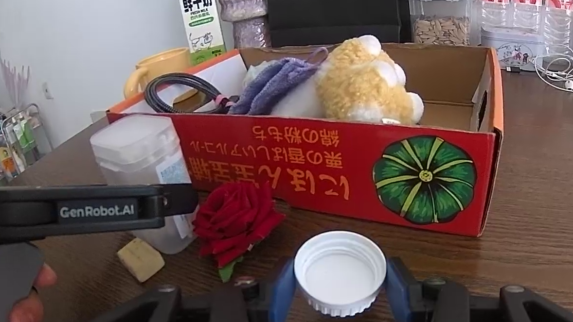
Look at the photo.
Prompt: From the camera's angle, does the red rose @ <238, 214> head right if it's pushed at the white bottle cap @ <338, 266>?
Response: yes

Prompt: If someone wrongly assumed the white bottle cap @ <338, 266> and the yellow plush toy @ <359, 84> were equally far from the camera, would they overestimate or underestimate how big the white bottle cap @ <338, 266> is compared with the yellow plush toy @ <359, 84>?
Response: overestimate

